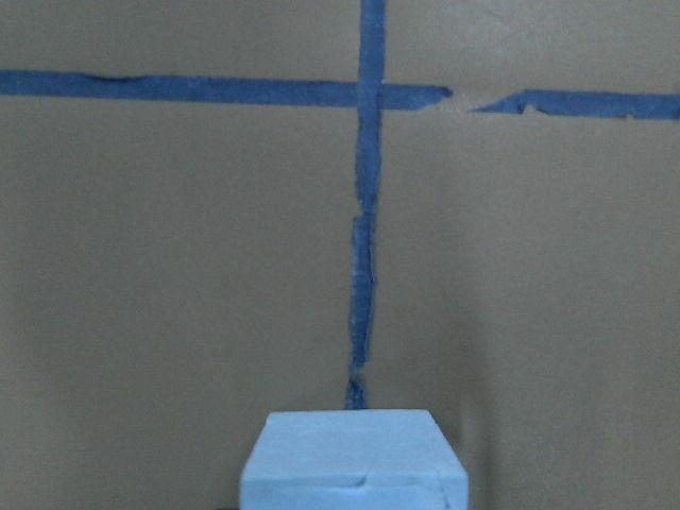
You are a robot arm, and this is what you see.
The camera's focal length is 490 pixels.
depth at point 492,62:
19 centimeters
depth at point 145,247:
19 centimeters
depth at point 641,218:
19 centimeters
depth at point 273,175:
19 centimeters
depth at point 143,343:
19 centimeters
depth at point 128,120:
19 centimeters
